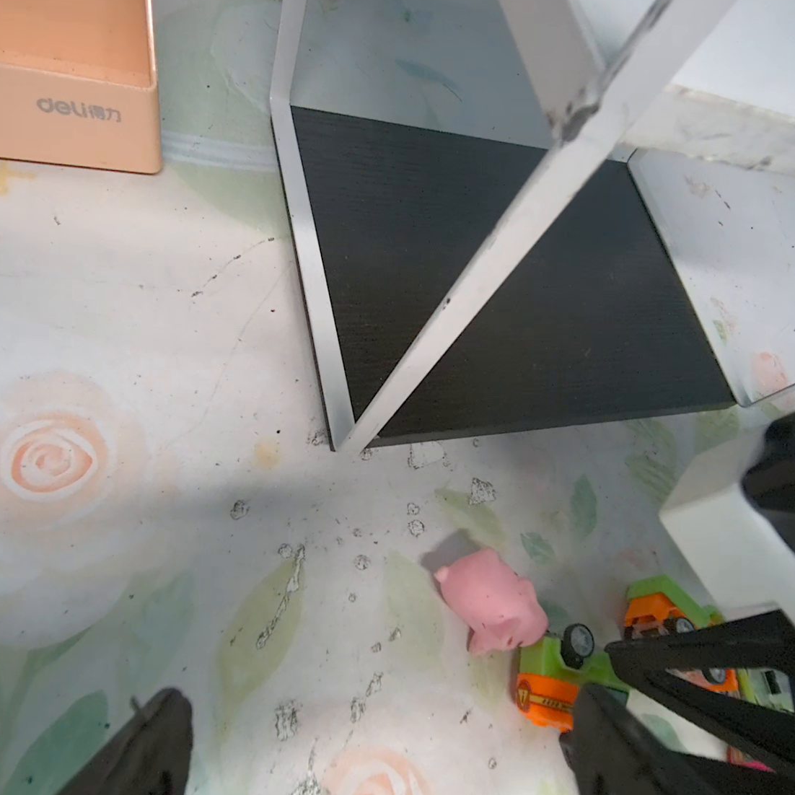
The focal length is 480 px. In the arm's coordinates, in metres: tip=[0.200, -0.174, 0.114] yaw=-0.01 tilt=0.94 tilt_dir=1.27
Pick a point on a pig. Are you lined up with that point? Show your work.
Pig: at (489, 593)
Going straight down, the gripper lands at: (278, 672)
Offset right in the image ~ 0.085 m
Offset up in the image ~ 0.028 m
Image right, in the arm's axes = (cos(yaw), sin(yaw)) = (cos(-0.01), sin(-0.01)) = (1.000, -0.010)
Image up, in the arm's axes = (-sin(yaw), cos(yaw)) = (0.010, 1.000)
Move = offset right * image right + offset up * image up = 0.085 * (1.000, -0.010) + 0.028 * (0.010, 1.000) = (0.085, 0.027) m
Goal = tip + move = (0.200, -0.174) + (0.085, 0.027) = (0.285, -0.147) m
Length of the move = sqrt(0.085**2 + 0.027**2) = 0.089 m
Lined up (within 0.02 m)? 0.089 >= 0.02, so no
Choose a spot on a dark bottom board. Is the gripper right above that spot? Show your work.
Dark bottom board: at (585, 343)
Going straight down, the gripper lands at: (278, 672)
Offset right in the image ~ 0.168 m
Offset up in the image ~ 0.163 m
Image right, in the arm's axes = (cos(yaw), sin(yaw)) = (cos(-0.01), sin(-0.01)) = (1.000, -0.010)
Image up, in the arm's axes = (-sin(yaw), cos(yaw)) = (0.010, 1.000)
Move = offset right * image right + offset up * image up = 0.168 * (1.000, -0.010) + 0.163 * (0.010, 1.000) = (0.170, 0.161) m
Goal = tip + move = (0.200, -0.174) + (0.170, 0.161) = (0.370, -0.013) m
Length of the move = sqrt(0.170**2 + 0.161**2) = 0.234 m
Lined up (within 0.02 m)? 0.234 >= 0.02, so no
